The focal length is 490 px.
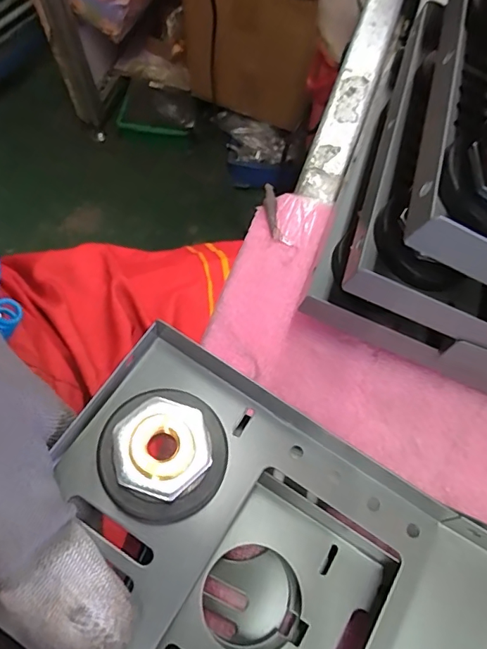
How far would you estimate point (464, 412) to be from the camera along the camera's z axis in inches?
7.80

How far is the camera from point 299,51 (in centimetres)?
91.6

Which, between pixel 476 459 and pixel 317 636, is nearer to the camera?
pixel 317 636

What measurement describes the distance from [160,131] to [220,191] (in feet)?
0.655

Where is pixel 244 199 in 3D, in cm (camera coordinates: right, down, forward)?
(0.3, -30.6, 120.2)

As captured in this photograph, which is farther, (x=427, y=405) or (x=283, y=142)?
(x=283, y=142)

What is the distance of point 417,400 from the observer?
200mm

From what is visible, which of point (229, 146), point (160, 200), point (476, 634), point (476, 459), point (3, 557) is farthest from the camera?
point (160, 200)

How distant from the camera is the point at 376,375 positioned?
204 millimetres

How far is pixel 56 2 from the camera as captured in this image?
3.070ft

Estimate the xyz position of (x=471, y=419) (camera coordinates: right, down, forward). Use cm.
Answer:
(9.2, 3.8, 19.8)

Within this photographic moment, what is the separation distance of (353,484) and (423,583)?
34 mm

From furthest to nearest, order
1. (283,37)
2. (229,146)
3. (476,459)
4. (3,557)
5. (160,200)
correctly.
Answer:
1. (160,200)
2. (229,146)
3. (283,37)
4. (476,459)
5. (3,557)

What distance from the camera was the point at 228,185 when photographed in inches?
47.02

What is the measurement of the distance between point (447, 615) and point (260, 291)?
137mm

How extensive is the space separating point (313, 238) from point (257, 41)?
882 millimetres

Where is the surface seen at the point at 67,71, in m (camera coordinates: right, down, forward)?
(-0.384, -0.553, 1.074)

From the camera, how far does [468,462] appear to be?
0.191 meters

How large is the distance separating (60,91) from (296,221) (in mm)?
1192

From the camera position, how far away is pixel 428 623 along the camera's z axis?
0.466 ft

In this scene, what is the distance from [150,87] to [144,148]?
0.139 metres

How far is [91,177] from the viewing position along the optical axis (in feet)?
4.286

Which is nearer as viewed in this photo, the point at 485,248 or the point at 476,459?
the point at 485,248
